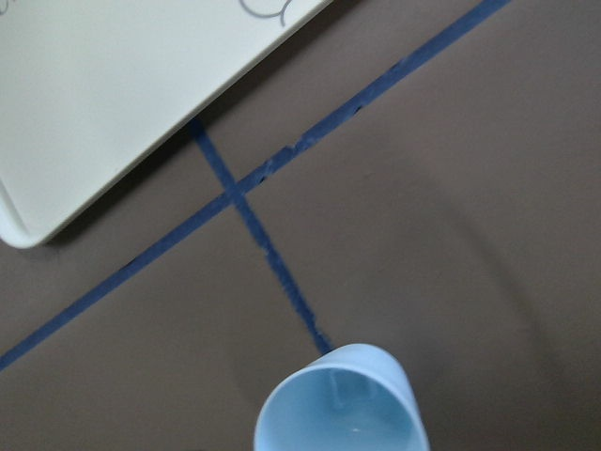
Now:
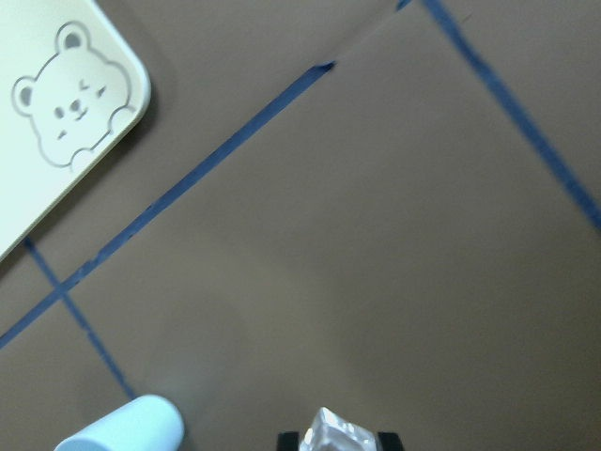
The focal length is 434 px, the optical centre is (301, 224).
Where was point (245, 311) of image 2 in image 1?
[536, 212]
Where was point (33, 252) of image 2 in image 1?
[201, 139]
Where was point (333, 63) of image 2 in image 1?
out of view
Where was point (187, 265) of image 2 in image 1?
[444, 148]
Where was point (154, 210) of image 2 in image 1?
[399, 74]
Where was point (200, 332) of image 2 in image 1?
[455, 245]
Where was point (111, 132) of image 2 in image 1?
out of view
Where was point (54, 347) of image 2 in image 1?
[212, 274]
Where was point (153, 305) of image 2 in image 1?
[381, 209]
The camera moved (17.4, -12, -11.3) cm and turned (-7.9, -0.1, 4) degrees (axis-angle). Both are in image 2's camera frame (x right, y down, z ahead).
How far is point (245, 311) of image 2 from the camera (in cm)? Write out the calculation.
Same point in image 1: (536, 212)
Lens distortion: small
Corrected for the turn = (536, 212) rotated by (7.9, 0.1, -4) degrees = (537, 135)
Parallax in x = 537 - 245 = 292 px
Pixels from centre = 537 - 301 = 236 px
Depth = (focal length * move right - pixels from centre * move ahead) / parallax = (434 * 17.4 - 236 * (-11.3)) / 292 = (7551.6 - (-2666.8)) / 292 = 10218.4 / 292 = 35.0 cm
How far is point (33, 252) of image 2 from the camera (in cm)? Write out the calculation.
Same point in image 1: (201, 139)
Lens distortion: small
Corrected for the turn = (201, 139) rotated by (7.9, 0.1, -4) degrees = (190, 82)
Parallax in y = 82 - 252 = -170 px
Pixels from centre = 82 - 224 = -142 px
Depth = (focal length * move down - pixels from centre * move ahead) / parallax = (434 * (-12) - (-142) * (-11.3)) / (-170) = (-5208 - 1604.6) / (-170) = -6812.6 / (-170) = 40.1 cm
